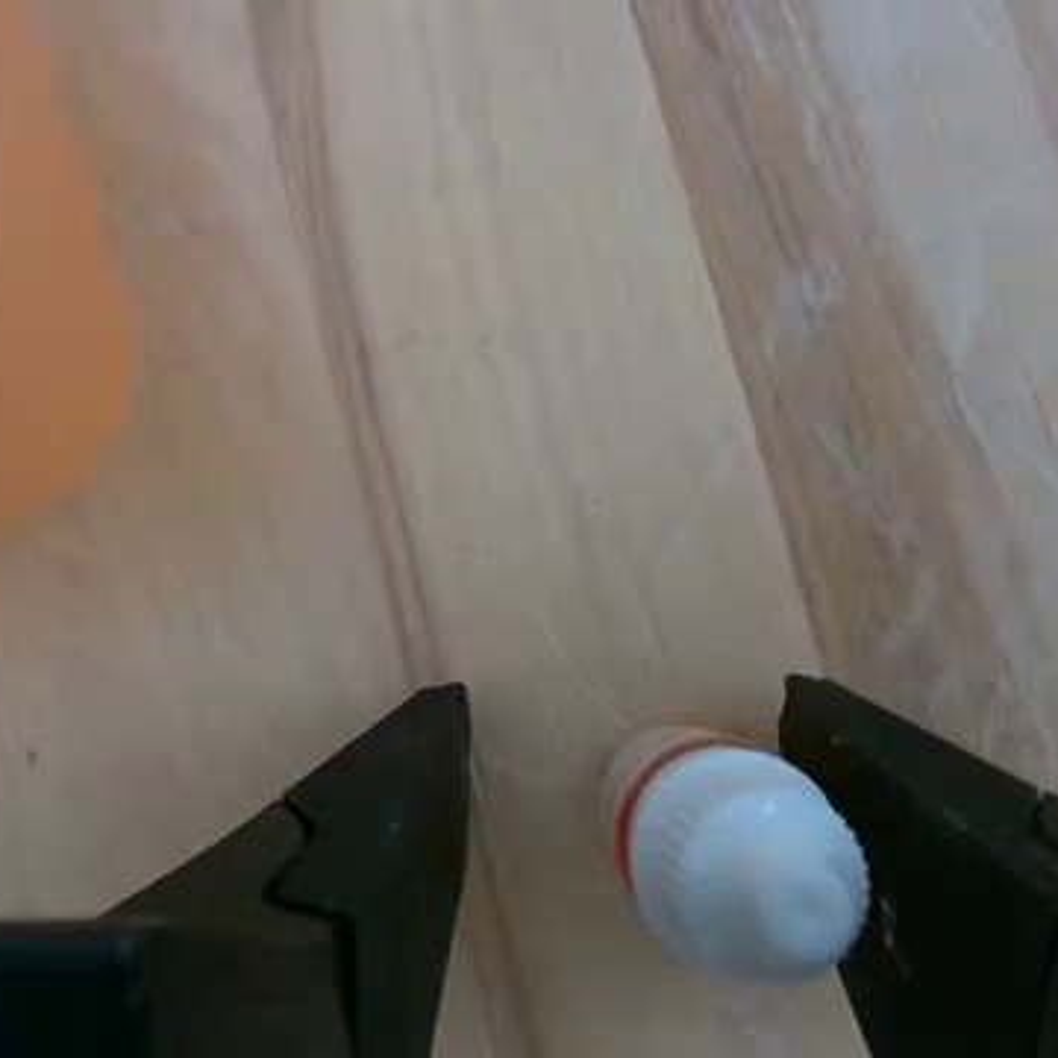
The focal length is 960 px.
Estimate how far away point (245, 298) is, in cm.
10.5
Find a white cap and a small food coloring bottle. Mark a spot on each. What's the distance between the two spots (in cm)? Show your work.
White cap: pixel (786, 880), depth ~ 6.9 cm
Small food coloring bottle: pixel (733, 856), depth ~ 7.0 cm
Gap in the image plane ~ 0.4 cm
Depth gap = 7.0 - 6.9 = 0.1 cm
Distance = sqrt(gap in the image plane**2 + depth gap**2) = sqrt(0.4**2 + 0.1**2) = 0.4 cm
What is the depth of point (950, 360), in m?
0.108
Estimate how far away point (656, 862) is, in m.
0.073
